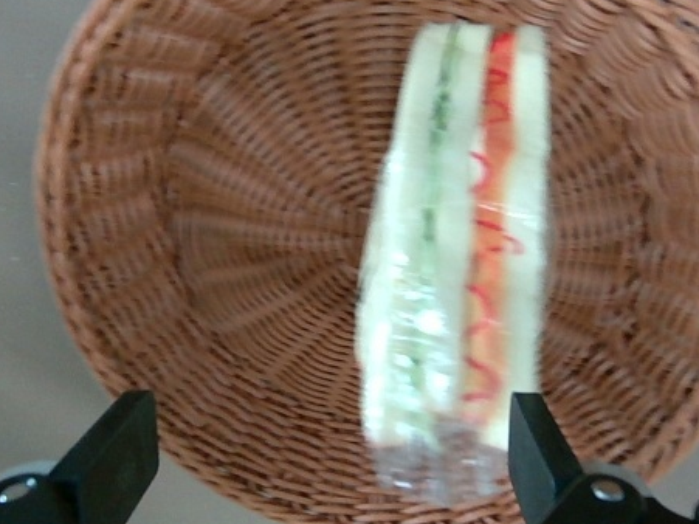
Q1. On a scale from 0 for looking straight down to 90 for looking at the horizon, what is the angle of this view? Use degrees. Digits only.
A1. 27

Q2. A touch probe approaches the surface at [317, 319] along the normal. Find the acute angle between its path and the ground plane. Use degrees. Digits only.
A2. 86

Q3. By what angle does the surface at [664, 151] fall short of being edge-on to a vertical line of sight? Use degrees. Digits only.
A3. 29

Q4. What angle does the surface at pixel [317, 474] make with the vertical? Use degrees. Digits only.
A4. 36

